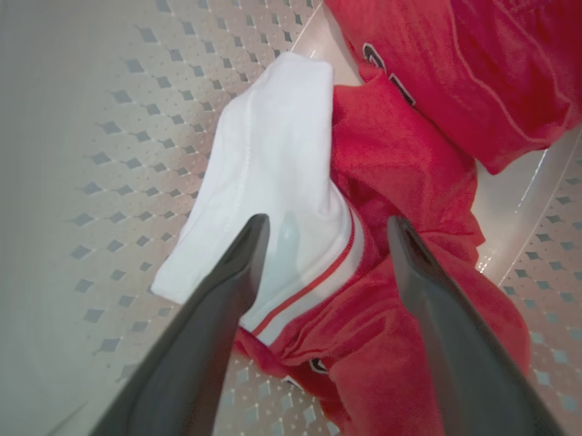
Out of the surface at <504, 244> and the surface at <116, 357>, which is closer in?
the surface at <116, 357>
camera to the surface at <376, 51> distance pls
161 mm
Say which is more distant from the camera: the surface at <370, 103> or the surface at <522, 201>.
the surface at <522, 201>
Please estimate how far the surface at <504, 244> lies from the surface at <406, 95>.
135 mm
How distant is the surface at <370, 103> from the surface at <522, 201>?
142 mm
